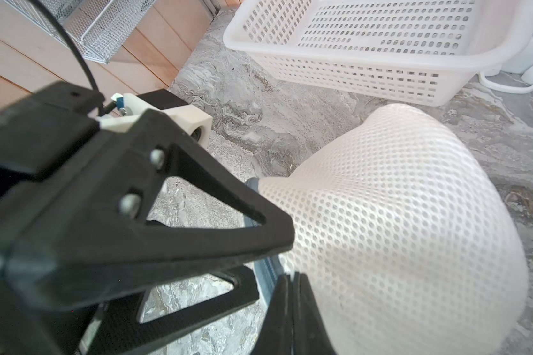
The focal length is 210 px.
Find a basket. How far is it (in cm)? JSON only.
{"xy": [397, 37], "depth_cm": 33.3}
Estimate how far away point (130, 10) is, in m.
0.44
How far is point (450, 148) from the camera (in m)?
0.12
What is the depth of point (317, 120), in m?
0.34
